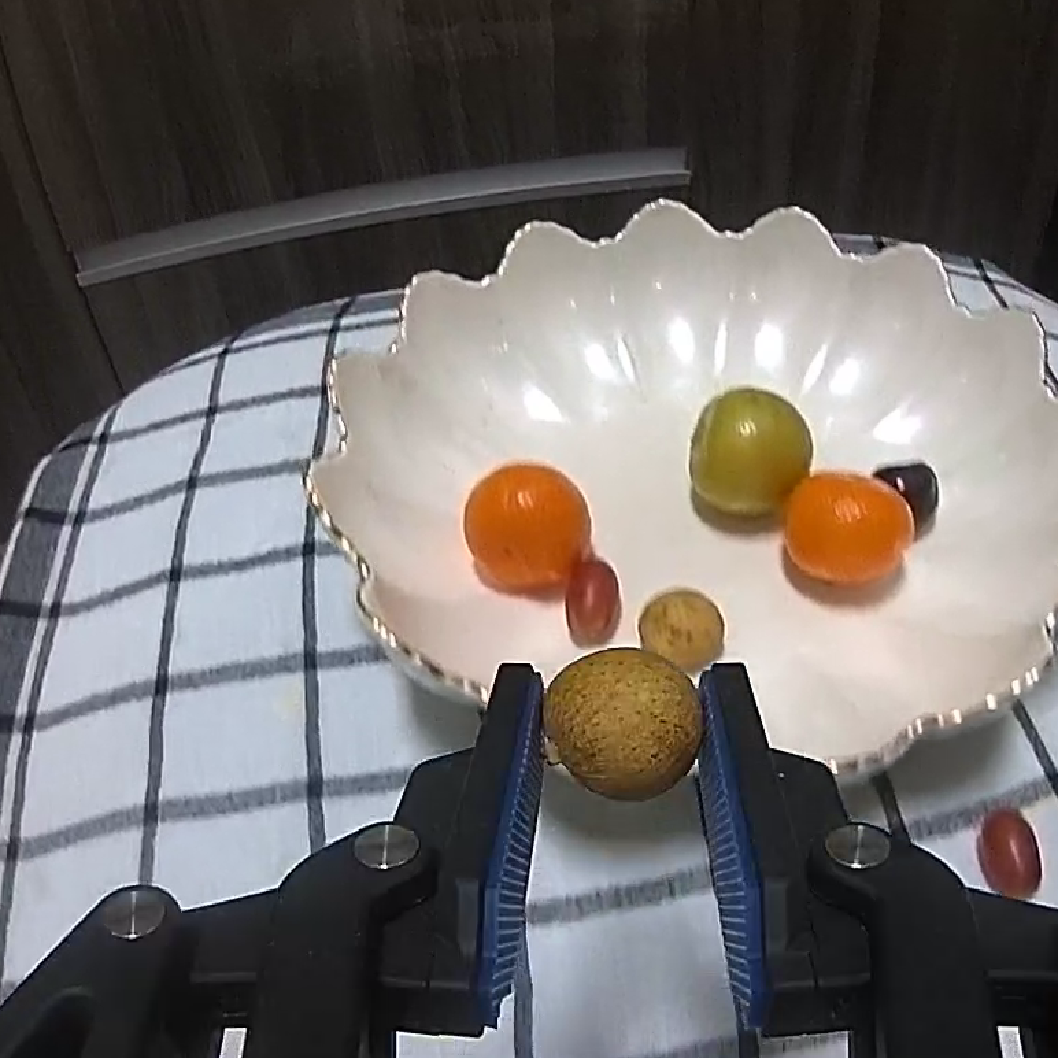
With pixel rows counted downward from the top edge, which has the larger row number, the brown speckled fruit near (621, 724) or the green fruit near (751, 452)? the brown speckled fruit
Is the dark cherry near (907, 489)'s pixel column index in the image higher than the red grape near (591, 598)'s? yes
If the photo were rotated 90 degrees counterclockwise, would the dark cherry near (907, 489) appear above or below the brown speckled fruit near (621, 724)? above
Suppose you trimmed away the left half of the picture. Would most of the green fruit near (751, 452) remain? yes
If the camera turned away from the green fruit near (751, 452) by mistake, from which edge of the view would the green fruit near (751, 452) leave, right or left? right
